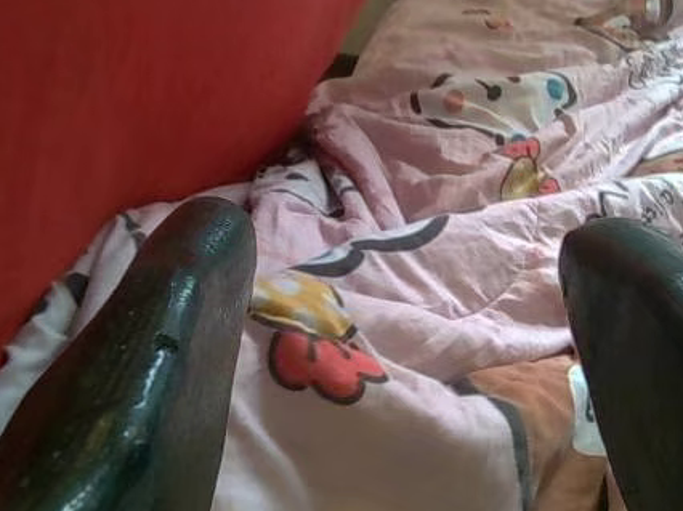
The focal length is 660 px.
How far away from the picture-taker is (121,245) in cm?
38.7

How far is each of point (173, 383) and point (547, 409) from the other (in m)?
0.331

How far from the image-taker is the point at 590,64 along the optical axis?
0.876 meters

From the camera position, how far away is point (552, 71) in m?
0.813

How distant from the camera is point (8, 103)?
0.202 meters

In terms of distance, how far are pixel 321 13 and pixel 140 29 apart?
11.57 inches

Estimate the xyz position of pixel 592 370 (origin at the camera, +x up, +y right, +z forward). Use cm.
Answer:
(-1.7, 3.7, 9.4)

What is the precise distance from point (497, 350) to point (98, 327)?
0.352 meters

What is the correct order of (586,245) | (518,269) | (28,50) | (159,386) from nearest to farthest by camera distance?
(159,386)
(586,245)
(28,50)
(518,269)

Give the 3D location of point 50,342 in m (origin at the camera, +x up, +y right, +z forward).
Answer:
(-0.044, -0.151, 0.342)

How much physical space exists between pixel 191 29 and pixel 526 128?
0.503m

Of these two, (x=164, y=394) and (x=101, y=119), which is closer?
(x=164, y=394)

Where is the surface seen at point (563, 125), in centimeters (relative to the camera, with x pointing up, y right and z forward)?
(14.9, 25.5, 72.2)

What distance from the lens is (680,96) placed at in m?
0.825

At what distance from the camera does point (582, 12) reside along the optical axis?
100.8 cm

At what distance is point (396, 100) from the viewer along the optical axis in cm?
77.4

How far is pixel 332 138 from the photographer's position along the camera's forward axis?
2.232ft

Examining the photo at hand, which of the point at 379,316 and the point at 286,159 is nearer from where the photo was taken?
the point at 379,316

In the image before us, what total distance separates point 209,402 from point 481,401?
275mm

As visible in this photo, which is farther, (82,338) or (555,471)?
(555,471)

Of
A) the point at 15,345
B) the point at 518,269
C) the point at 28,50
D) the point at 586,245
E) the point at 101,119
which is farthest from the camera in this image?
the point at 518,269

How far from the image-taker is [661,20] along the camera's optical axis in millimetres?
973

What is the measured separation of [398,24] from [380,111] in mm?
299
